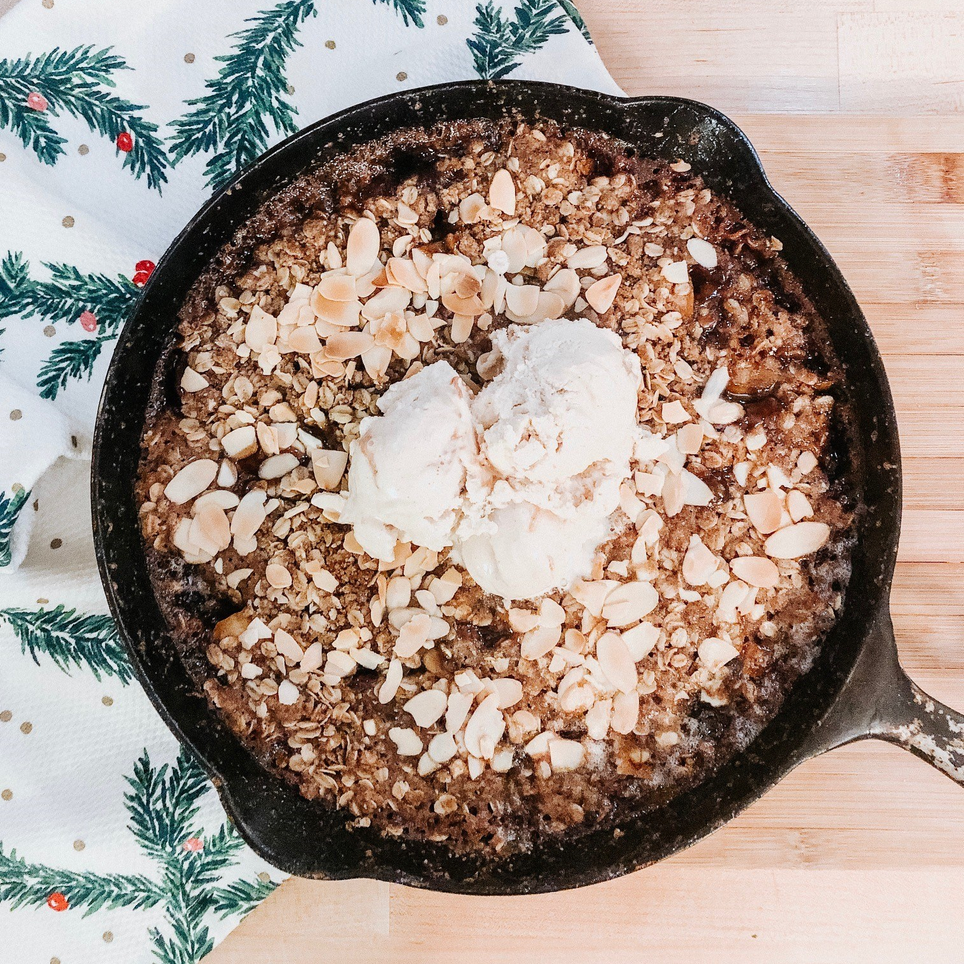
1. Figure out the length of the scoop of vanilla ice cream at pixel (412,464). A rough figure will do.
Approx. 6 cm
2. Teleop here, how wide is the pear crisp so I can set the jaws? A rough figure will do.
Approx. 23 cm
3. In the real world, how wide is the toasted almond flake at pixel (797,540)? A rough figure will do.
Approx. 1 cm
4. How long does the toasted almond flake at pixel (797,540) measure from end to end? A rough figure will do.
Approx. 2 cm
